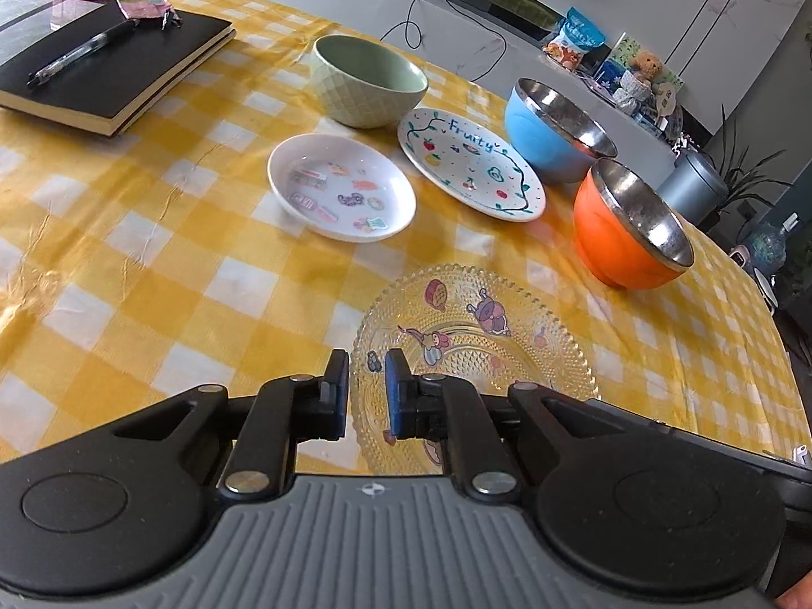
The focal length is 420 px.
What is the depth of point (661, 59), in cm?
132.7
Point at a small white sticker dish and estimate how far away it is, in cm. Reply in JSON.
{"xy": [342, 194], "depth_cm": 26.2}
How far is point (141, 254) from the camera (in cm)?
18.3
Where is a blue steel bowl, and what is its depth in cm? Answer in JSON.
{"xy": [555, 132], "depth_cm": 32.9}
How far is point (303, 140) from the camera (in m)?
0.266
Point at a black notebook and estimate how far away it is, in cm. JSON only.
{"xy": [106, 70], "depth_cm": 22.8}
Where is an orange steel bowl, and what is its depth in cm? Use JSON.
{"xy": [628, 228], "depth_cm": 26.4}
